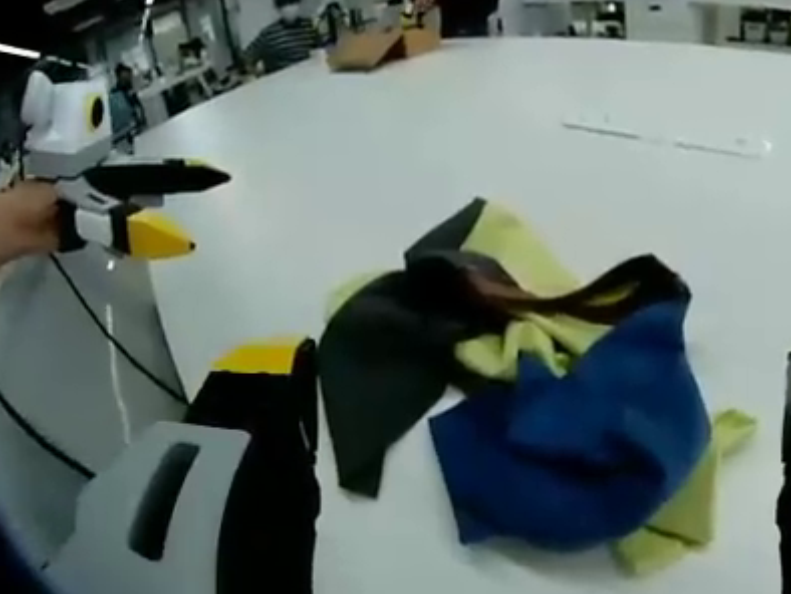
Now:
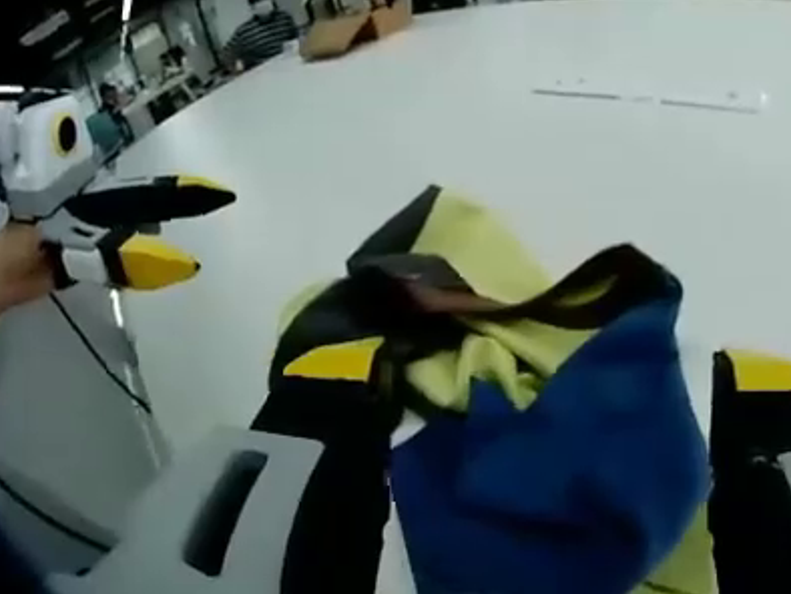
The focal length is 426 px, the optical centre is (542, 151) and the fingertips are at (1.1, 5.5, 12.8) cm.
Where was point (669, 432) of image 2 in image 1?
[680, 403]
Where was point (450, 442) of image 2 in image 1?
[498, 404]
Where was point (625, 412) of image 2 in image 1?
[643, 385]
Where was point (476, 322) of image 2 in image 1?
[519, 310]
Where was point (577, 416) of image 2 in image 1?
[605, 385]
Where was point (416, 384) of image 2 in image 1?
[463, 359]
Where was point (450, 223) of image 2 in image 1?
[494, 230]
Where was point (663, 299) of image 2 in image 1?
[674, 301]
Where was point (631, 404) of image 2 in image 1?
[647, 380]
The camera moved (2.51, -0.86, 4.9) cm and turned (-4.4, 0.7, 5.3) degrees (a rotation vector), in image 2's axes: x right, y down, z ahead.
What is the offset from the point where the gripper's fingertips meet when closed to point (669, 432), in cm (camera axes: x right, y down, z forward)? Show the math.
Match in image 1: (680, 403)
Lens distortion: too large to triangulate
Depth ≈ 13.5 cm
Right of the camera ≈ 5.0 cm
Down from the camera ≈ 11.0 cm
From the fingertips = (right, down, depth) − fingertips = (5.0, 11.0, 13.5) − (1.1, 5.5, 12.8) = (3.9, 5.5, 0.7) cm
Between the fingers? no
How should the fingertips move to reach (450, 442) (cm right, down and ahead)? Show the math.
Match in image 1: (498, 404)
Lens distortion: too large to triangulate
Depth ≈ 15.6 cm
Right of the camera ≈ -4.1 cm
Down from the camera ≈ 13.1 cm
From the fingertips = (right, down, depth) − fingertips = (-4.1, 13.1, 15.6) − (1.1, 5.5, 12.8) = (-5.2, 7.6, 2.8) cm
Between the fingers? no
